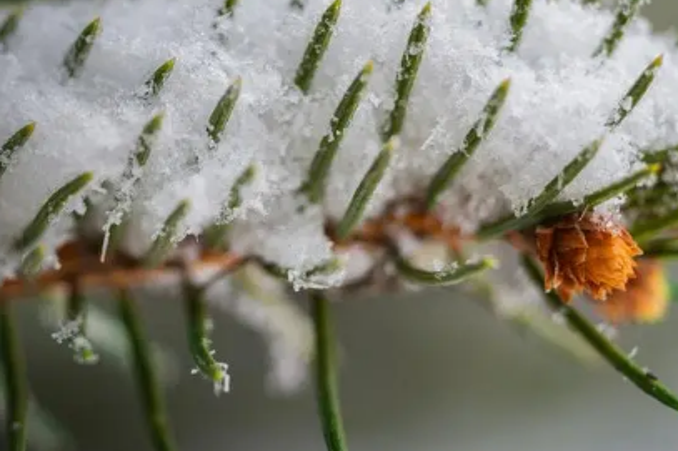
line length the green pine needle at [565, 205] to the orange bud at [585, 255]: 0.3 centimetres
